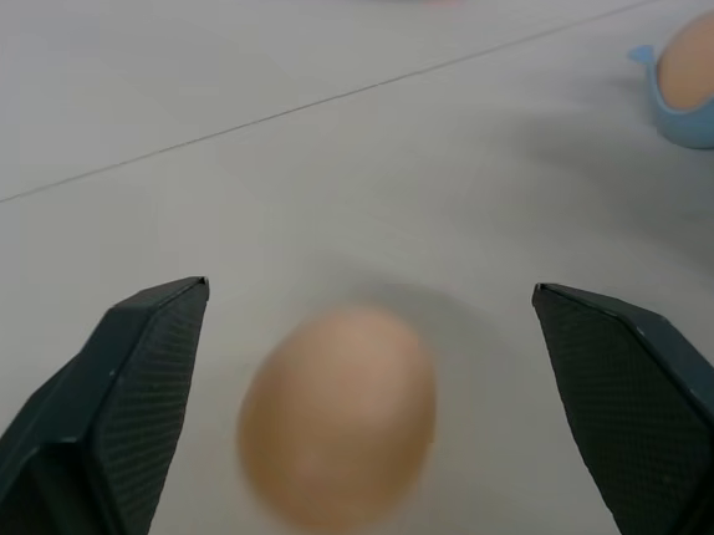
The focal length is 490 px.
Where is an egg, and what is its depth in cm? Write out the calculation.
Location: (695, 71)
Edges: (697, 19), (697, 106)
Span in the image = 106 - 19 = 87 px
Real span: about 3.3 cm
Distance = focal length * real span / span in the image = 490 * 3.3 / 87 = 18.6 cm
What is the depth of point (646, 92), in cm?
22.2
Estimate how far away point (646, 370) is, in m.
0.07
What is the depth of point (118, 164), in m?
0.20
